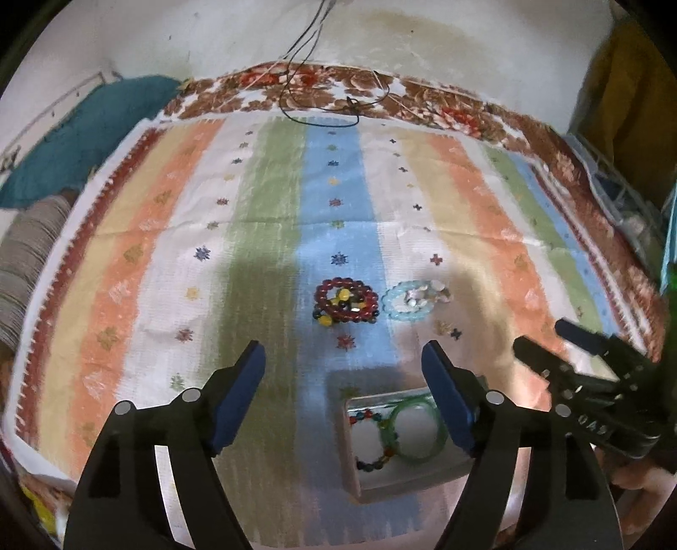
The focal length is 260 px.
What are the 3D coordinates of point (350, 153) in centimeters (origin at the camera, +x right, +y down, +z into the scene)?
(1.5, -26.2, 49.7)

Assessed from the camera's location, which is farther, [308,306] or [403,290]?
[403,290]

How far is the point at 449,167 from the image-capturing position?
530 millimetres

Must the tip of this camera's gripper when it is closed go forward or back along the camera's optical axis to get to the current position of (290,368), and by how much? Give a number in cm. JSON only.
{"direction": "forward", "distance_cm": 12.8}

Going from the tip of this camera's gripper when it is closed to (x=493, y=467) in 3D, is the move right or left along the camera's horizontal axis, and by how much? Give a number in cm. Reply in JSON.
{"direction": "right", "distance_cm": 3.9}

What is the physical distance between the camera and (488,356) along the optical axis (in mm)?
291

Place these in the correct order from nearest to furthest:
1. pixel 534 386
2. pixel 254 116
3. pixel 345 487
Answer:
pixel 345 487 → pixel 534 386 → pixel 254 116

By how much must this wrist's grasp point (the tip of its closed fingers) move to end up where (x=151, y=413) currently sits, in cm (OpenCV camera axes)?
(-6.4, 1.0, -7.0)

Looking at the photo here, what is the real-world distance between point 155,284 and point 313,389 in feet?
0.81

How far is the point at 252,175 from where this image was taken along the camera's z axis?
42.4 cm

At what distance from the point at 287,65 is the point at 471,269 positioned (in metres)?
0.88

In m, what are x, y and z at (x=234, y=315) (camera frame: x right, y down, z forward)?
(-0.126, 0.042, 0.282)

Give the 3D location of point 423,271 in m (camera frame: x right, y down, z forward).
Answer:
(0.113, -0.011, 0.354)

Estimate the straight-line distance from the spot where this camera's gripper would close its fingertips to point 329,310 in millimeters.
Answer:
175

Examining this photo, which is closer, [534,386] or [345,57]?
[534,386]

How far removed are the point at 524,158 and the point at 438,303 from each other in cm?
77.9

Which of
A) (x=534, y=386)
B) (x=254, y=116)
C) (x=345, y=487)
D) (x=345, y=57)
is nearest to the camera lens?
(x=345, y=487)

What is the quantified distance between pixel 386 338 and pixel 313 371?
0.09 m

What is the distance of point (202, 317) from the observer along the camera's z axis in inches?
10.73

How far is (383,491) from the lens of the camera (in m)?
0.19

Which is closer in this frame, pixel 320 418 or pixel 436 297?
pixel 320 418

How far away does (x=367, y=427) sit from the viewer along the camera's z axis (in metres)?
0.23

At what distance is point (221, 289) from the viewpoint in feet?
0.97

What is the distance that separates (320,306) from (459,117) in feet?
2.66

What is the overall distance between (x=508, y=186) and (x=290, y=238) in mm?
567

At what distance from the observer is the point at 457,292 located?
0.34m

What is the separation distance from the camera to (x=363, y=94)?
0.67 metres
